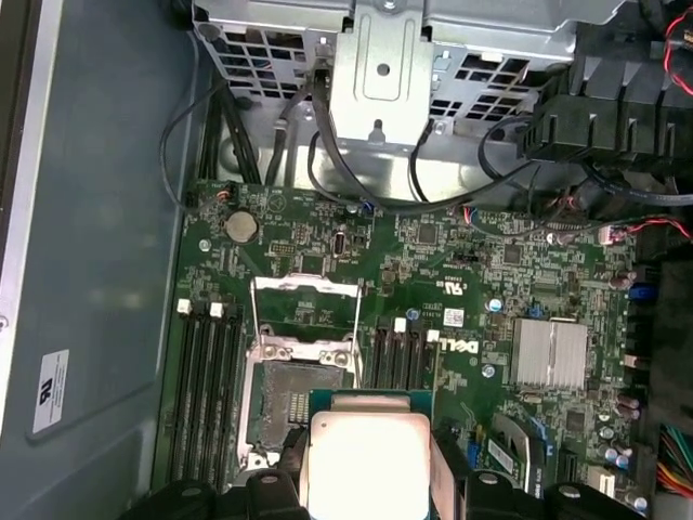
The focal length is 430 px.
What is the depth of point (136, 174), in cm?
22.0
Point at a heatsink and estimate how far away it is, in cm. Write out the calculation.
Position in the image: (549, 349)
Opposite edges: (513, 351), (586, 357)
Span in the image = √((586 − 513)² + (357 − 351)²) = 73 px
Actual span ≈ 4.7 cm
Distance = focal length × actual span ÷ span in the image = 430 × 4.7 ÷ 73 = 27.7 cm
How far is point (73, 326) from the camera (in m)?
0.178
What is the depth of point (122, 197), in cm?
20.6
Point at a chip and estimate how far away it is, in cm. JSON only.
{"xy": [427, 230], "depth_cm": 28.8}
